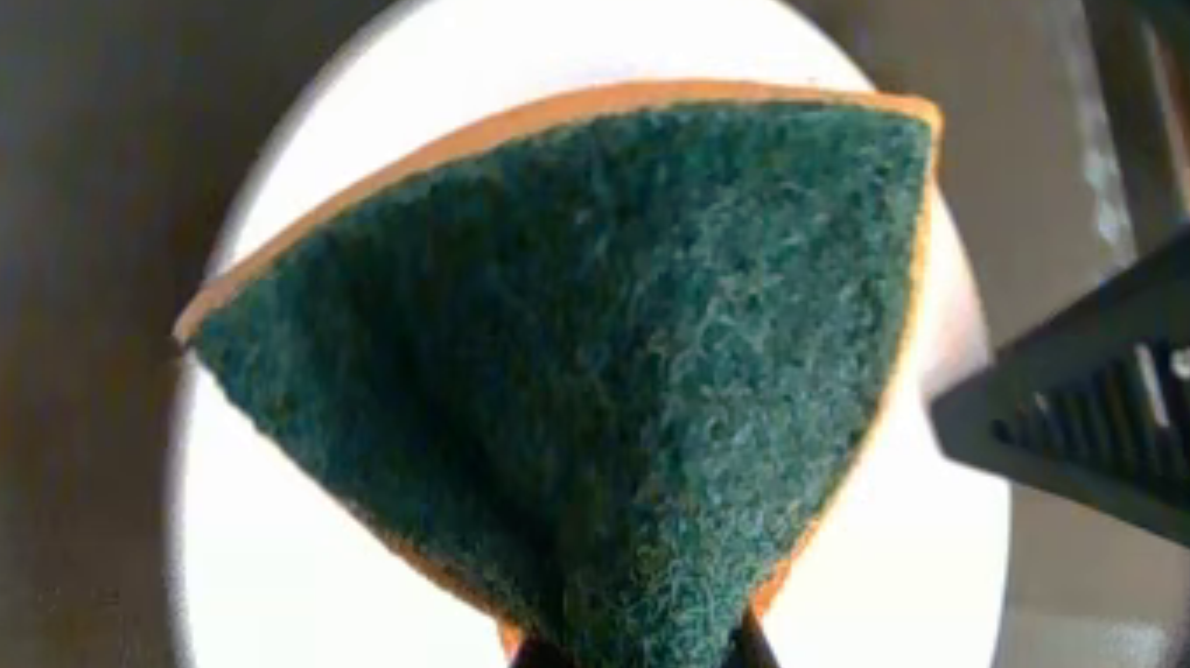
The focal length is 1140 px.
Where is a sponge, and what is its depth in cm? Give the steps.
Position in the image: (561, 340)
Edges: (414, 565), (879, 95)
Size in pixels = √((879 - 414)² + (565 - 95)²) = 661 px
True size ≈ 5.2 cm
Distance = focal length · true size / size in pixels = 1140 · 5.2 / 661 = 9.0 cm
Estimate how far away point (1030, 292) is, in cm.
32.5
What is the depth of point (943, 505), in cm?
26.3
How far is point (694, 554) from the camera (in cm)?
8.3
